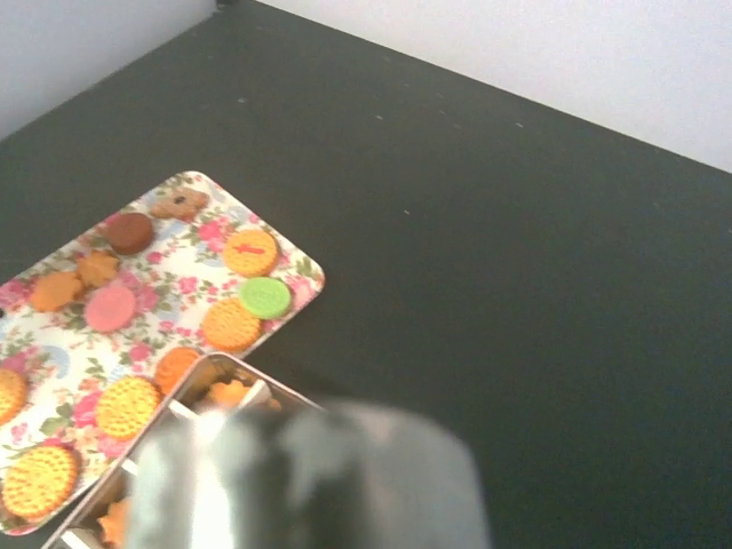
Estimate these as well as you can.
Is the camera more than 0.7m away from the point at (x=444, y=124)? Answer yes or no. No
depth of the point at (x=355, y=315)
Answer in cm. 41.6cm
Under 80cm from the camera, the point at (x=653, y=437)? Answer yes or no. Yes
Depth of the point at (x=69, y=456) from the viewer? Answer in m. 0.332m
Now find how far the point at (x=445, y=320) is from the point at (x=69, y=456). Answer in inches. 11.9in
